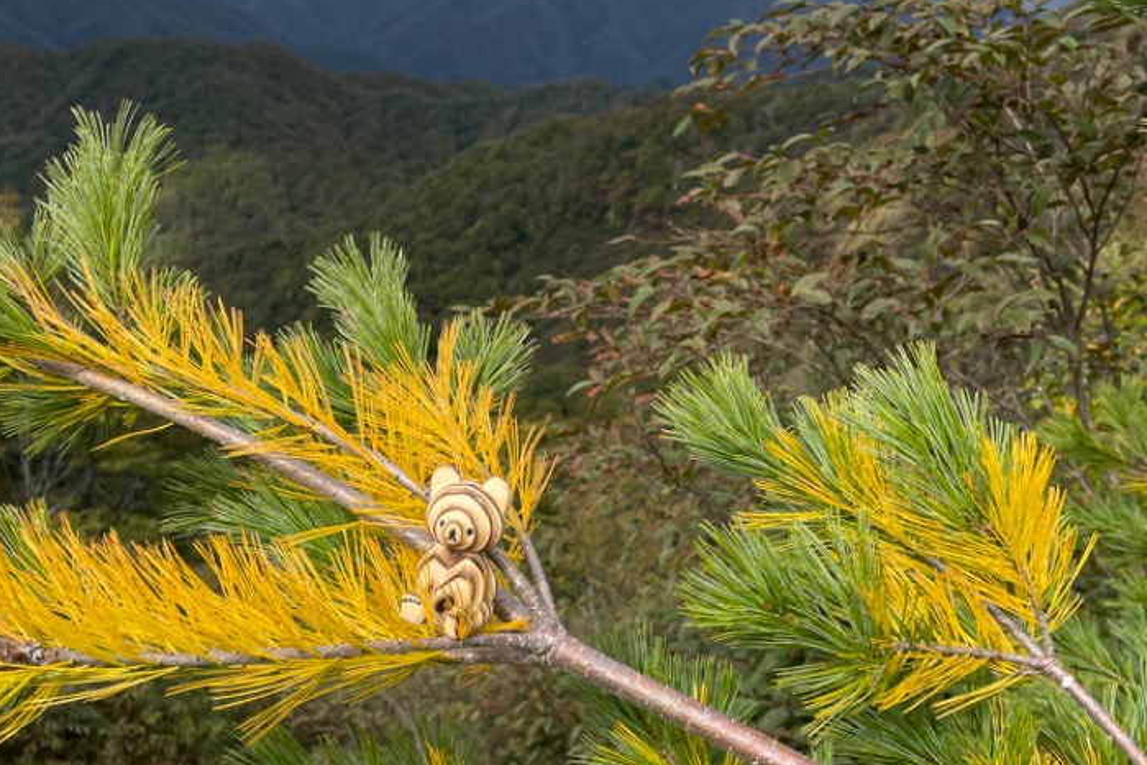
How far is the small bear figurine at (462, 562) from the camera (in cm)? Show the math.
Opposite edges: (492, 476), (453, 638)
True span ≈ 4.2 cm
Span in pixels = sqrt((492 - 453)^2 + (638 - 476)^2) = 167 px
Focal length ≈ 1350 px
Depth = focal length * true span / span in pixels = 1350 * 4.2 / 167 = 34.0 cm
